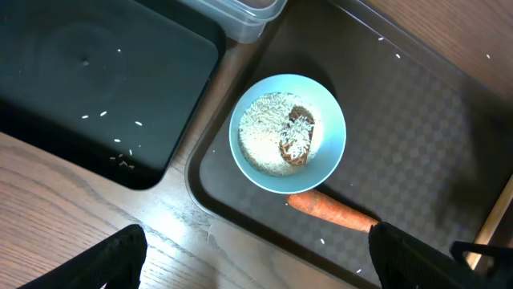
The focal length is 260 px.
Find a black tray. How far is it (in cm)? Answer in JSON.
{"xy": [422, 172], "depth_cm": 33.4}
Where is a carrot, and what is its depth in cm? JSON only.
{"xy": [310, 201], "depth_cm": 28.6}
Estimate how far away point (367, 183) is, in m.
0.325
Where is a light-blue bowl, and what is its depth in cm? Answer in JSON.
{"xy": [291, 83], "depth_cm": 28.3}
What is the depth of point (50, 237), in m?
0.284
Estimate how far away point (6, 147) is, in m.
0.275
